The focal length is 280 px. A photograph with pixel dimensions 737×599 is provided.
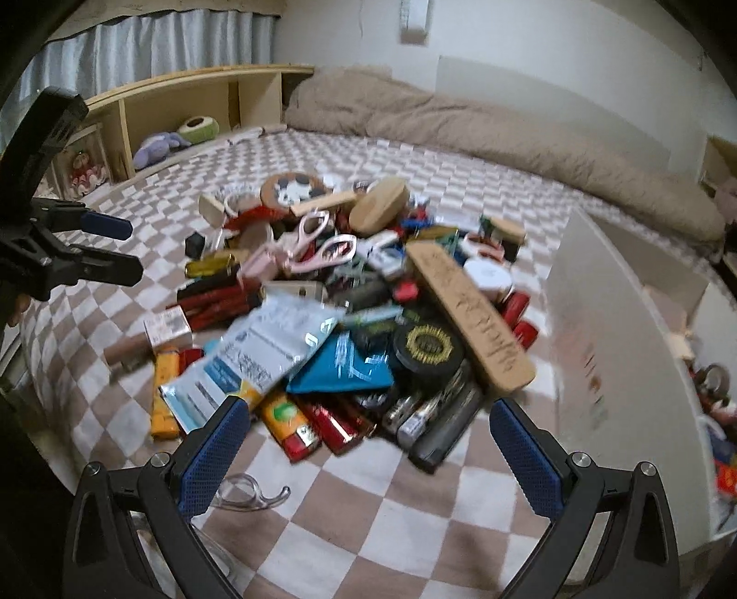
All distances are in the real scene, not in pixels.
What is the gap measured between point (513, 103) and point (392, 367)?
126.3 cm

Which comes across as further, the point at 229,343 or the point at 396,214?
the point at 396,214

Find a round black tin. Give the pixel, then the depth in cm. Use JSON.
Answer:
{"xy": [428, 346], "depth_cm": 18.0}

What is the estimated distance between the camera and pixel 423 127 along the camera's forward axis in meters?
0.817

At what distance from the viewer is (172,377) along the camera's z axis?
170mm

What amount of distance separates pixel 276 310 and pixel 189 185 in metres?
0.507

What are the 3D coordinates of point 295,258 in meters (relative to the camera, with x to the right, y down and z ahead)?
(-0.075, -0.058, 0.270)

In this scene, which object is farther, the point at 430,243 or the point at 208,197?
the point at 208,197

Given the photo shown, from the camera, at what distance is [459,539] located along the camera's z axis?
0.376 feet

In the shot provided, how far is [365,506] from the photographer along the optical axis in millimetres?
131

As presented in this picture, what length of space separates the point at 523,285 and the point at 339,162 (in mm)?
537

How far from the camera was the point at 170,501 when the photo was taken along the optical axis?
1.80 inches

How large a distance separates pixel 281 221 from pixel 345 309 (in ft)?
0.580

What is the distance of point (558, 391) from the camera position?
188 millimetres

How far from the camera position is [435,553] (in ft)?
0.357

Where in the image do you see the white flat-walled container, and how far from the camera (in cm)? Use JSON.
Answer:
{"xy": [612, 331], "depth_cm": 13.0}

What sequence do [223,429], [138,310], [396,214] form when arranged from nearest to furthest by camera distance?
[223,429] < [138,310] < [396,214]

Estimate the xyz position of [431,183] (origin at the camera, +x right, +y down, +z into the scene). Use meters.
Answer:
(0.125, -0.281, 0.541)

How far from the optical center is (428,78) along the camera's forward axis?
89.2cm
